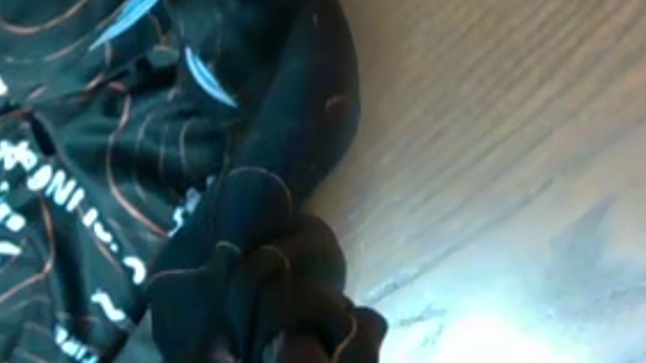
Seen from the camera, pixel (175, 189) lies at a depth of 0.307 m.
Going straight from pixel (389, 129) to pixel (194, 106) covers 0.080 m.
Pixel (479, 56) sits 0.292 m from the camera.
